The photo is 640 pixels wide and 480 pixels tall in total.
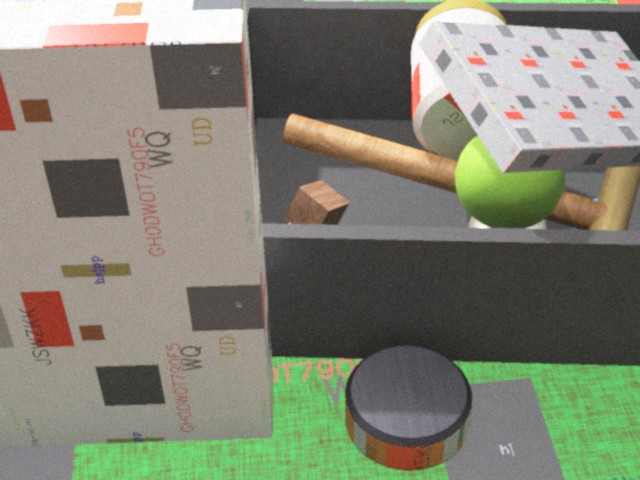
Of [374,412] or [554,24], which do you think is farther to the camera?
[554,24]

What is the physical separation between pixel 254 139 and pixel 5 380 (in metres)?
0.23

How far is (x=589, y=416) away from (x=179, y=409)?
28.0cm

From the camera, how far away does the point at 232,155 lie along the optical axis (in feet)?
1.75

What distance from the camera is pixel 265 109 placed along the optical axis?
3.142ft

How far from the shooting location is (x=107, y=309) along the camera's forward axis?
0.61 meters

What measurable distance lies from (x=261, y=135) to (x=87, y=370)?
358mm

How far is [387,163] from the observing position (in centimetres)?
80.3

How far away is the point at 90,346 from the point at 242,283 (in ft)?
0.36

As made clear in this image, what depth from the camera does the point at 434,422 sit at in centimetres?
66.8

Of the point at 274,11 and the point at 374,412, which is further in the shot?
the point at 274,11

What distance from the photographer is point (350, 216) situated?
2.830 ft

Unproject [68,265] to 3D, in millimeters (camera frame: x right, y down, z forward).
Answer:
(-143, 14, 586)

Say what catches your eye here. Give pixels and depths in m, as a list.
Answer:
- can [407, 407]: 0.677 m
- box [542, 93]: 0.714 m

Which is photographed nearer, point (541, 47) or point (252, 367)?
point (252, 367)

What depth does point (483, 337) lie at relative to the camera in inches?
28.78

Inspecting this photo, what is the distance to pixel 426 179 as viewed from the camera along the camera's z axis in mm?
799

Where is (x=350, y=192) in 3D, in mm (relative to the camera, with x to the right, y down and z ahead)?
(26, -41, 885)
